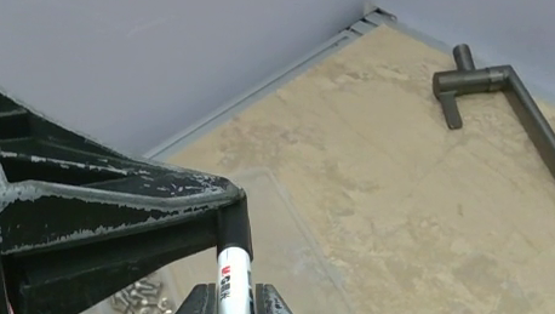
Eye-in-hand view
Question: Tell me: the surface at (295, 291) or the crank at (544, 137), which is nearer the camera? Use a full sentence.
Answer: Comparing the surface at (295, 291) and the crank at (544, 137), the smaller distance from the camera belongs to the surface at (295, 291).

Question: As seen in the photo, which lies farther from the camera: the marker at (230, 266) or the surface at (241, 26)? Use a full sentence.
Answer: Ranking the marker at (230, 266) and the surface at (241, 26) by depth, the farther comes out as the surface at (241, 26).

Question: Tell me the distance from the viewpoint to the surface at (112, 279). Round it. Use a full sentence.
Answer: The depth of the surface at (112, 279) is 17 cm.

